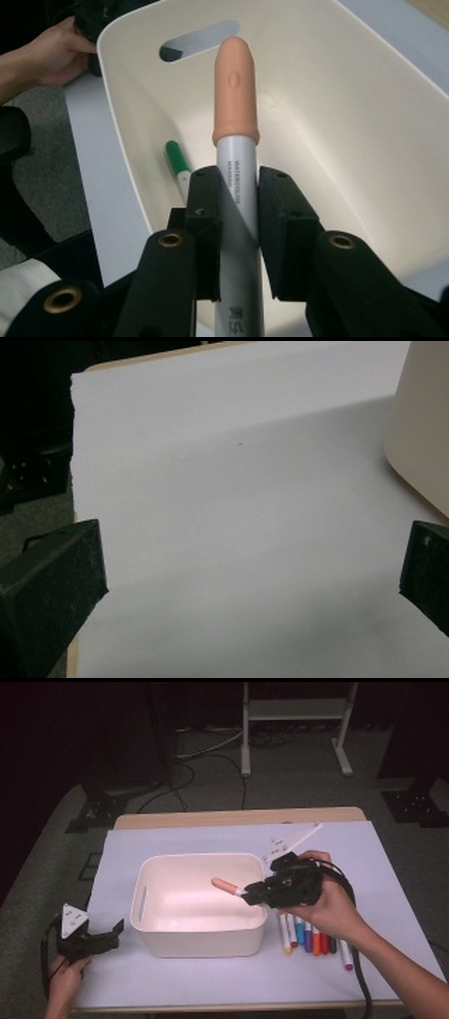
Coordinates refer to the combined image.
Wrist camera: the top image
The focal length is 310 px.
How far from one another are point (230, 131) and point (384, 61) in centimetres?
16.1

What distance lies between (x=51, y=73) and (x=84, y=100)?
5.2 centimetres

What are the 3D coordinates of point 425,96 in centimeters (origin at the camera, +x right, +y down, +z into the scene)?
(12.2, -4.4, 19.2)

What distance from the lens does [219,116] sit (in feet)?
0.39

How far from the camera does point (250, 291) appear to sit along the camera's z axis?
0.282ft

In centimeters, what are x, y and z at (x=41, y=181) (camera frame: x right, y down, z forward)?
(-73.3, 5.4, 117.7)

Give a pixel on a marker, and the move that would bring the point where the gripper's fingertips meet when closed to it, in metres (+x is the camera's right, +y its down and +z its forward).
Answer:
[236,140], offset (0.002, -0.016, -0.005)

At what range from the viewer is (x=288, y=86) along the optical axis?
0.35 m

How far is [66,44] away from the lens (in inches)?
13.94

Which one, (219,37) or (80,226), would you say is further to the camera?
(80,226)

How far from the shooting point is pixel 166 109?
1.129ft

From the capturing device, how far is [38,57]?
355 millimetres

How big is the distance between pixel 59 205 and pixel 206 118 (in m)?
0.99

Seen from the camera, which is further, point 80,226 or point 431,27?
point 80,226

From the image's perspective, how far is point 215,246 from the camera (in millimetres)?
74

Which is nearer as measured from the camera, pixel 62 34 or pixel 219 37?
pixel 62 34

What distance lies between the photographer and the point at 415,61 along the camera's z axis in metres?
0.40

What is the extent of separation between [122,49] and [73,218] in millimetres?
989
